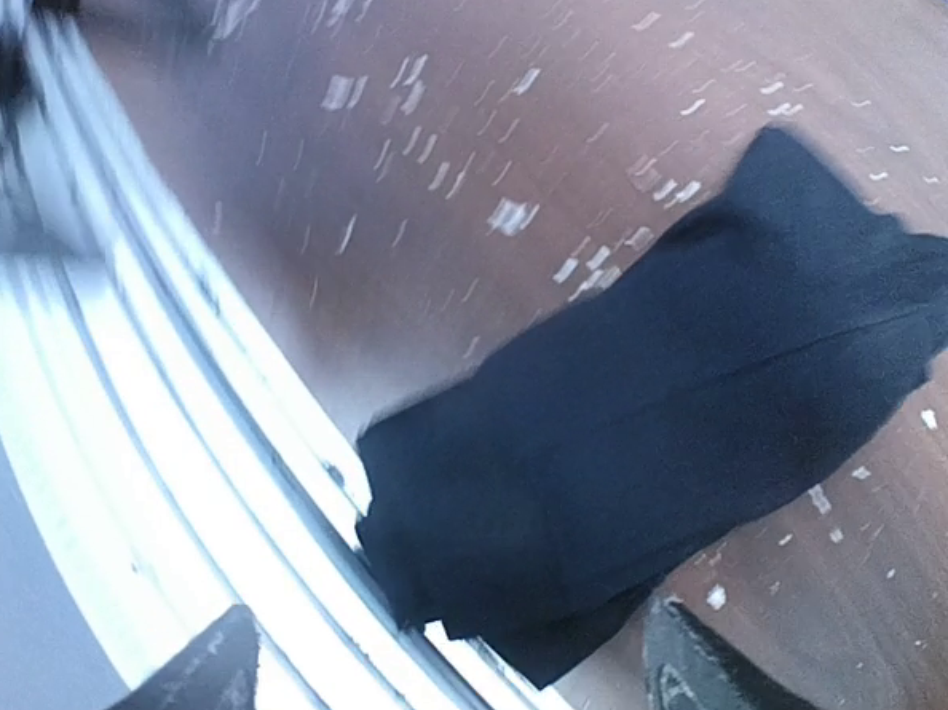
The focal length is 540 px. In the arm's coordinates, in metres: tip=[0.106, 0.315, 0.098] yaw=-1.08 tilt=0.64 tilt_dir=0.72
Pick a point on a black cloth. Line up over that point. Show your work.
Black cloth: at (672, 407)
Going straight down, the gripper lands at: (488, 571)
Gap right in the image: about 0.057 m
Gap up in the image: about 0.048 m
Image right, in the arm's axes = (cos(yaw), sin(yaw)) = (cos(-1.08), sin(-1.08)) = (0.471, -0.882)
Image up, in the arm's axes = (-sin(yaw), cos(yaw)) = (0.882, 0.471)
Move = gap right * image right + gap up * image up = 0.057 * (0.471, -0.882) + 0.048 * (0.882, 0.471) = (0.069, -0.028) m
New position = tip + move = (0.106, 0.315) + (0.069, -0.028) = (0.175, 0.287) m
Length of the move = sqrt(0.069^2 + (-0.028)^2) = 0.074 m
Already lined up (within 0.02 m)? 0.074 >= 0.02, so no
